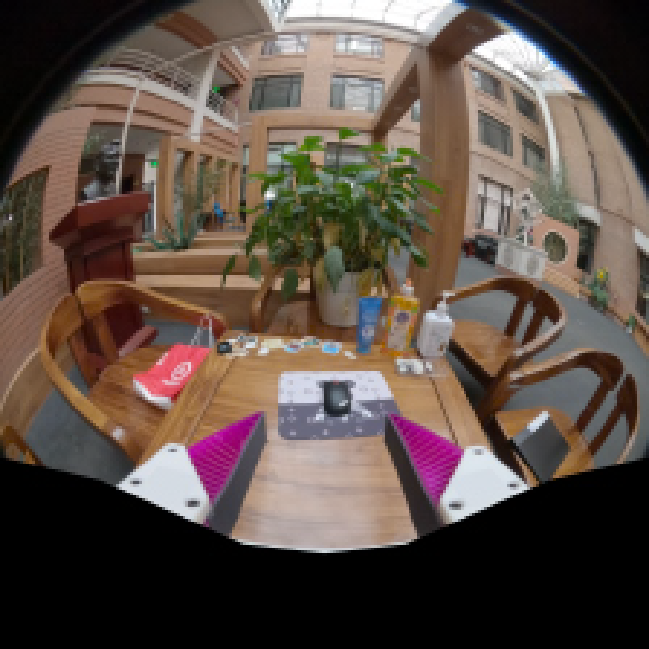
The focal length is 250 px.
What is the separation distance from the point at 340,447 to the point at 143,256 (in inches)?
109.33

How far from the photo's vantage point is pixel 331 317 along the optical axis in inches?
45.56

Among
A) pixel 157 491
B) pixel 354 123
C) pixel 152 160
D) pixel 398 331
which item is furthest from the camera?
pixel 152 160

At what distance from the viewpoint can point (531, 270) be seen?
4021mm

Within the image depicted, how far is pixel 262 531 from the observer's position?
0.858ft

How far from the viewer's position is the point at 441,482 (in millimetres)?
79

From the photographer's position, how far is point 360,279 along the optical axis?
3.446 feet

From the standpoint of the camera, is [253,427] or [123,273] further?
[123,273]

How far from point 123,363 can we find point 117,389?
17.2 cm

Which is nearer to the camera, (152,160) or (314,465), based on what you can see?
(314,465)

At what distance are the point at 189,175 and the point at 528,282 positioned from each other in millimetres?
6507

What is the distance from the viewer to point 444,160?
4.282 feet

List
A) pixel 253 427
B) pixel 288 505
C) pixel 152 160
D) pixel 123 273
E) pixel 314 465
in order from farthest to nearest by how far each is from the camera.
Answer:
pixel 152 160, pixel 123 273, pixel 314 465, pixel 288 505, pixel 253 427

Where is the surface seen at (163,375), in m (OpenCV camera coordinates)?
(-0.549, 0.175, 0.724)

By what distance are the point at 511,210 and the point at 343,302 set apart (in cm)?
819.0

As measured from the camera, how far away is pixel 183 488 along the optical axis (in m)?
0.067

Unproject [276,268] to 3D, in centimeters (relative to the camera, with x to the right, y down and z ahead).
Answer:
(-23.8, -27.6, 122.1)

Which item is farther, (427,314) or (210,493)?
(427,314)

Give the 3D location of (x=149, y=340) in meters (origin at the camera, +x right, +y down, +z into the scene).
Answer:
(-1.290, 0.122, 1.532)

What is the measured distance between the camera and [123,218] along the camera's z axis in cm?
104.4

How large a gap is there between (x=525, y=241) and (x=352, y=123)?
4903 mm

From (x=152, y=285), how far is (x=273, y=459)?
1.989m

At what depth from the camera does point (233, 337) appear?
73.4 cm
